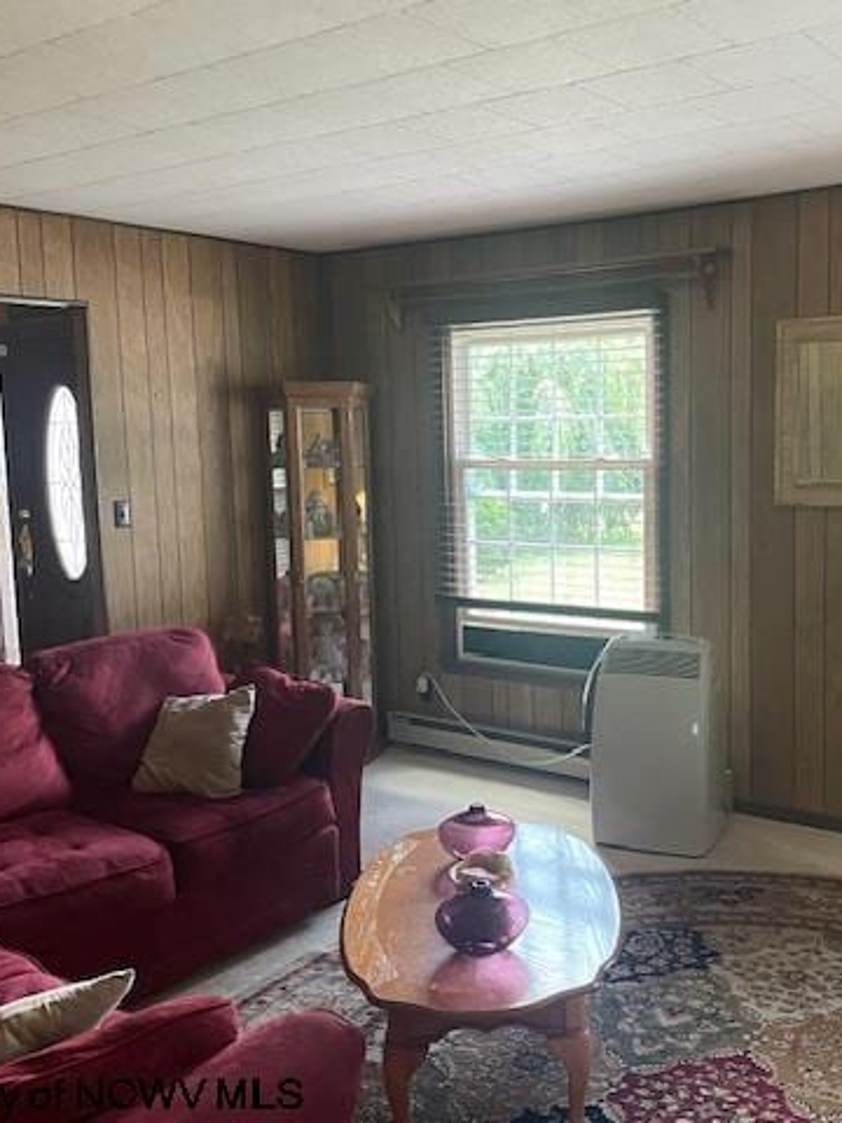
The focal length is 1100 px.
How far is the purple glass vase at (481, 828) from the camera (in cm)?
287.3
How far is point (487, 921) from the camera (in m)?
2.334
